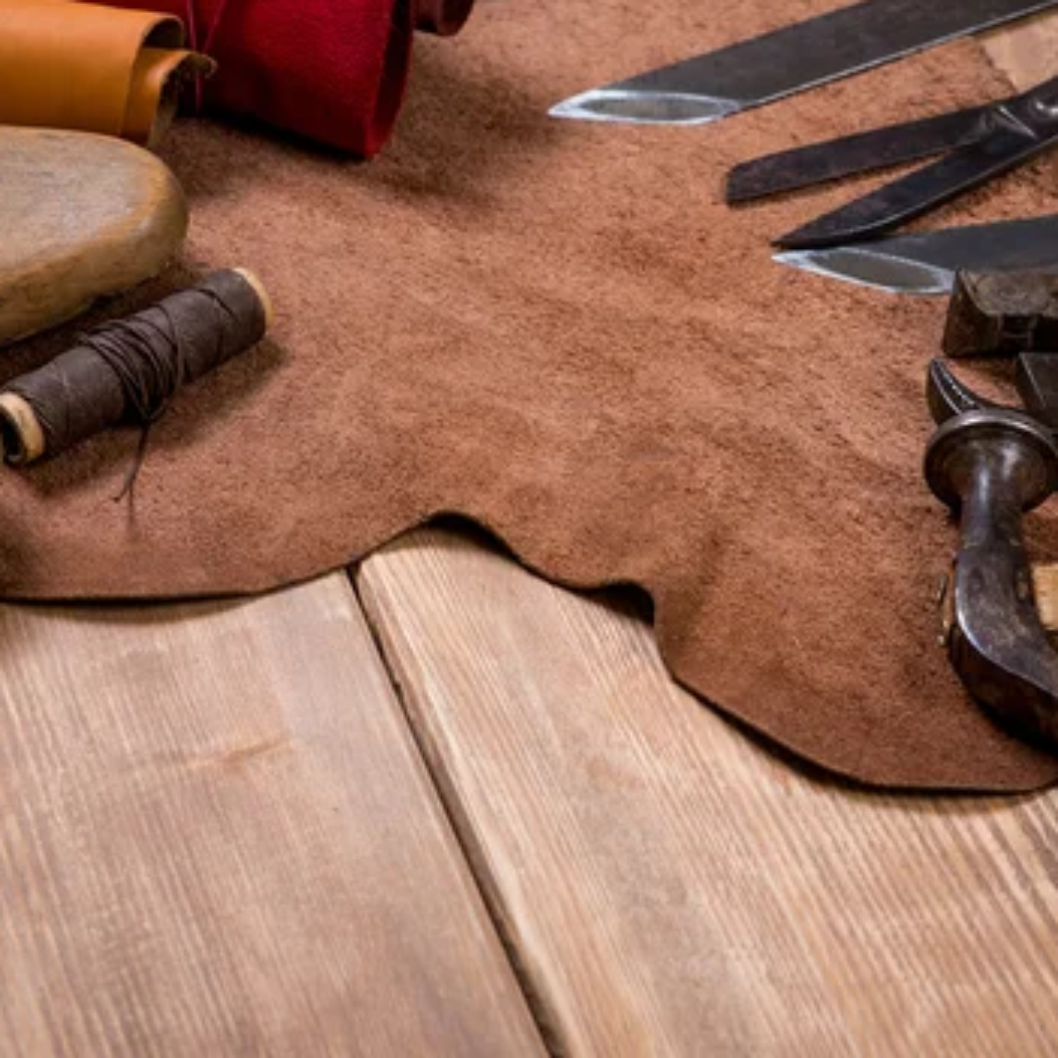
Input: Between the metal tool at pixel column 920, row 16 and the hammer at pixel column 1014, row 628, what's the distance?
A: 26.8 cm B: 17.1 cm
Output: A
Input: Roughly how far is the spot at pixel column 516, row 658 from the spool of thread at pixel column 131, row 366 in the actual scene?
A: 12.1 cm B: 21.8 cm C: 3.7 cm D: 6.7 cm
Output: A
Input: what is distance of the spool of thread at pixel column 131, row 366 to the camera
A: 163.9 cm B: 78.9 cm C: 340.2 cm
Output: B
